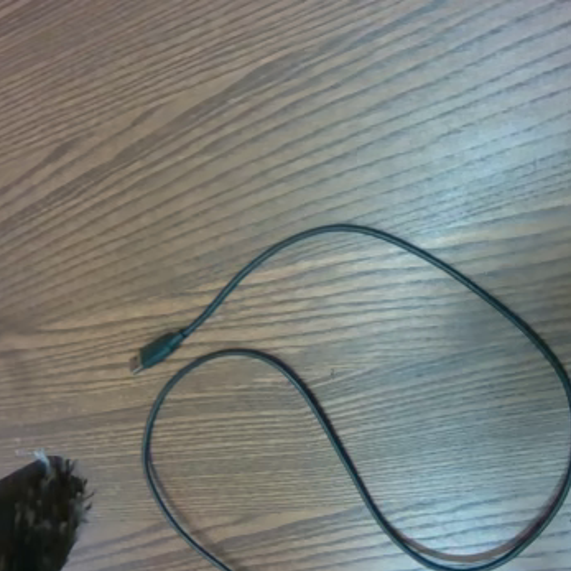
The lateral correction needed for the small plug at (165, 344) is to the left.
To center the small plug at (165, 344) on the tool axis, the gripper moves 5.2 inches to the left and 4.5 inches down.
